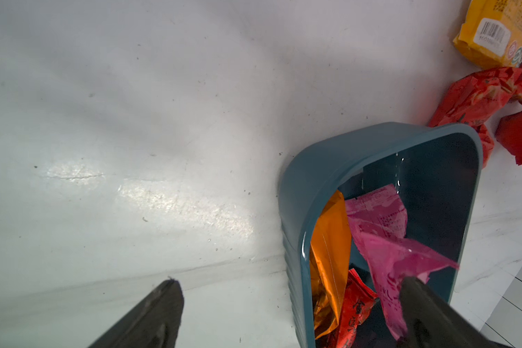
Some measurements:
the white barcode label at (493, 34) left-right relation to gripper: right
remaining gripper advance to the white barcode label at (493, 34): 6 inches
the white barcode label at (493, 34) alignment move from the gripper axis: right 7 inches / up 3 inches
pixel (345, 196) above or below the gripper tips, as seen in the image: above
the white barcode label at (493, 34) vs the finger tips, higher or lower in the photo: higher
